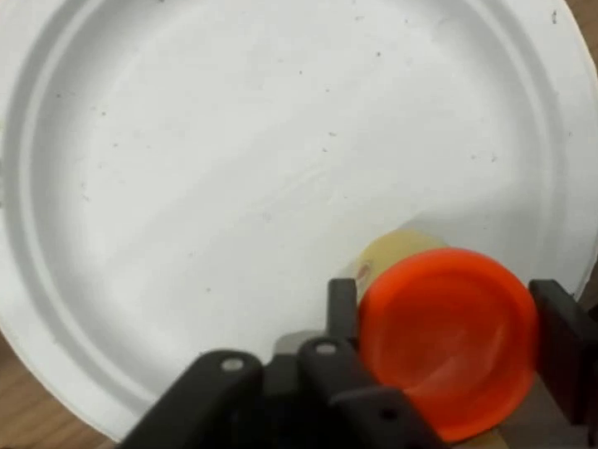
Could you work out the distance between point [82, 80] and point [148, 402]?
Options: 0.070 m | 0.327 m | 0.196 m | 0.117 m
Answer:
0.117 m
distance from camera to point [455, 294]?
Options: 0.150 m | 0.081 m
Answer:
0.150 m
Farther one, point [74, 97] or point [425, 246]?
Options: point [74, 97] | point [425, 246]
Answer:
point [74, 97]
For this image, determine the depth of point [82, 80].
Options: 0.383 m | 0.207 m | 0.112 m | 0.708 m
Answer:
0.207 m
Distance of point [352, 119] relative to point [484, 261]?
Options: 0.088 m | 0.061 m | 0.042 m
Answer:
0.088 m
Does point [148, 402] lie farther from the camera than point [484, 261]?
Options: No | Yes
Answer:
Yes
